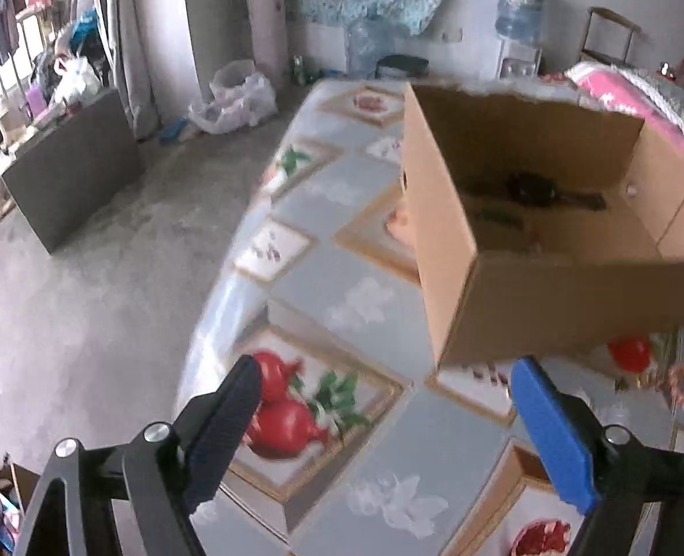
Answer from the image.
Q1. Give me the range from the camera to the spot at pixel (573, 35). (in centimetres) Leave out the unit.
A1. 139.0

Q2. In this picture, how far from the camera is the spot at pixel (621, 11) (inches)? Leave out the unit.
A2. 45.5

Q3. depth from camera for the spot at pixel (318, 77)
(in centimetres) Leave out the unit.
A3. 179.3

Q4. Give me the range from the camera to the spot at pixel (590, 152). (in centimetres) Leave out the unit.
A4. 31.7

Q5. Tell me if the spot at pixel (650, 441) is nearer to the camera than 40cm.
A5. Yes.

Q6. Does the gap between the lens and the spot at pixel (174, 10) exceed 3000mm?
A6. No.

